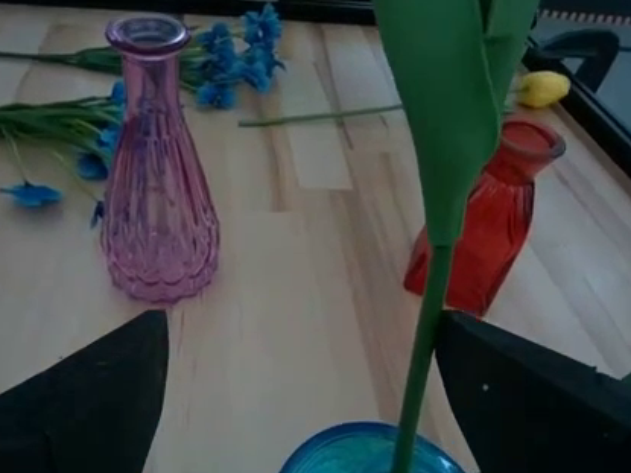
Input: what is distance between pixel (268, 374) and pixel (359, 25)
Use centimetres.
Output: 47.2 cm
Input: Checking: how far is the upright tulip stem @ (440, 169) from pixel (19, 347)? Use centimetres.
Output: 23.6 cm
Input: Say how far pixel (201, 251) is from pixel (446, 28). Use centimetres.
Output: 20.7 cm
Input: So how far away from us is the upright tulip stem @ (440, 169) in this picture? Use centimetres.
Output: 9.5 cm
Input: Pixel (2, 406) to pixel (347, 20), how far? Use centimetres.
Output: 60.6 cm
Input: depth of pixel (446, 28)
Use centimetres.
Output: 8.2 cm
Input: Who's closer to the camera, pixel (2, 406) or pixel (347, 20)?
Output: pixel (2, 406)
